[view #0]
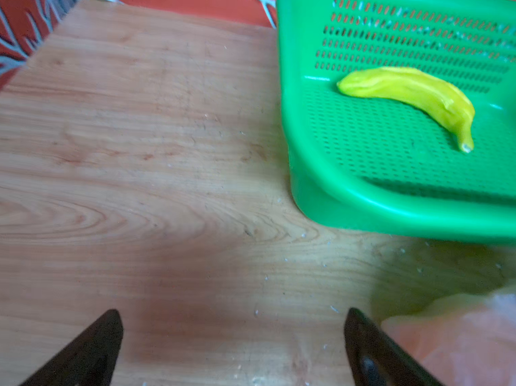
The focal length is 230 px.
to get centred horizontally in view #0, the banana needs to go left.
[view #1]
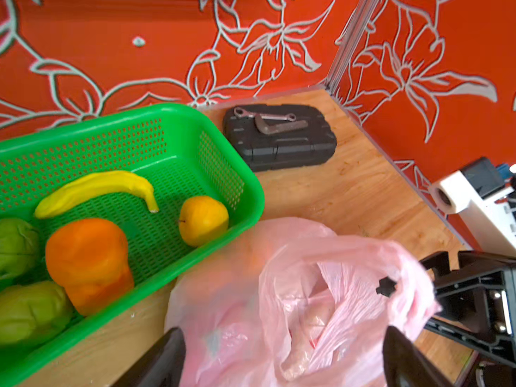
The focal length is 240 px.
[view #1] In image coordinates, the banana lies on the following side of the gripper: left.
